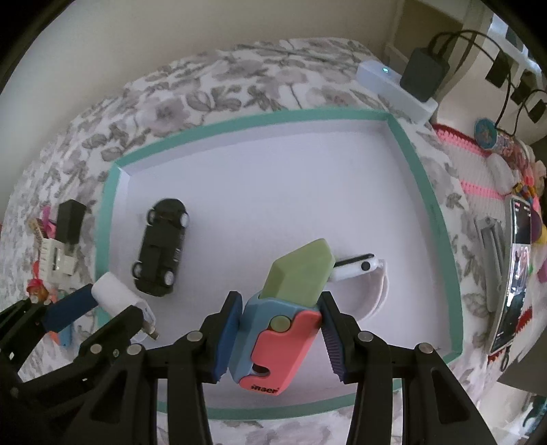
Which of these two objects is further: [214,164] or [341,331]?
[214,164]

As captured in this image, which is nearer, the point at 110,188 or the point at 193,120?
the point at 110,188

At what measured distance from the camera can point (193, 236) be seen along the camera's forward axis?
16.1 centimetres

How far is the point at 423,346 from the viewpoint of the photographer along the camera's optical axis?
6.3 centimetres

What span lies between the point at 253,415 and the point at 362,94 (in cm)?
33.8

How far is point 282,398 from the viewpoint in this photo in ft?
0.413

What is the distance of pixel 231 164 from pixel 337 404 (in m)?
0.206

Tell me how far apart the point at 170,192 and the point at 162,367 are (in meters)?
0.155

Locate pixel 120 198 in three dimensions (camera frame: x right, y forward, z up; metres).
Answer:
(-0.161, 0.169, 0.044)

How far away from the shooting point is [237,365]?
101 millimetres

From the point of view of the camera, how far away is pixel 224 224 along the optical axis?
0.531ft

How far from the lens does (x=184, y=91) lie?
219mm

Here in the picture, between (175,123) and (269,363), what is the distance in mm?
258

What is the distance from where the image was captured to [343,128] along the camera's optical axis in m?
0.176

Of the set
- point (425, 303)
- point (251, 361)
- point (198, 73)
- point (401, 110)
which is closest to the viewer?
point (251, 361)

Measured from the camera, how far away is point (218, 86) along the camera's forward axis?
215 mm

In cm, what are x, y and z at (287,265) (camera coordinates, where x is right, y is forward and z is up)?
(0.5, 10.0, -1.1)

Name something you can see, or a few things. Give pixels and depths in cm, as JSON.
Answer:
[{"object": "pale strap", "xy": [383, 287], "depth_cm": 13.3}, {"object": "pale green blunt blade", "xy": [300, 272], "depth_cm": 9.8}]
